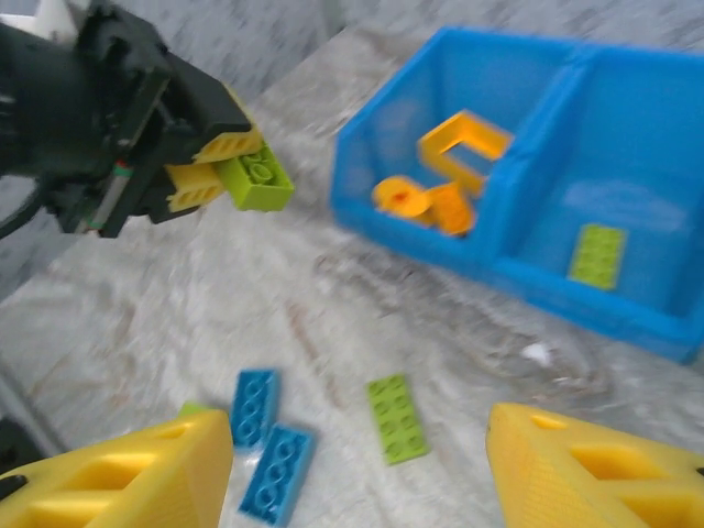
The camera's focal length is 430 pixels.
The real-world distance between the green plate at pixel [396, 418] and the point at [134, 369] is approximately 0.255 m.
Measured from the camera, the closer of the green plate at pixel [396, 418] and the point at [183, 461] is the point at [183, 461].
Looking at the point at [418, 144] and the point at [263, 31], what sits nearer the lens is the point at [418, 144].
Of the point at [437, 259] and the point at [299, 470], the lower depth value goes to the point at [299, 470].
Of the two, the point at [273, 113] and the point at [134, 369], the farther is the point at [273, 113].
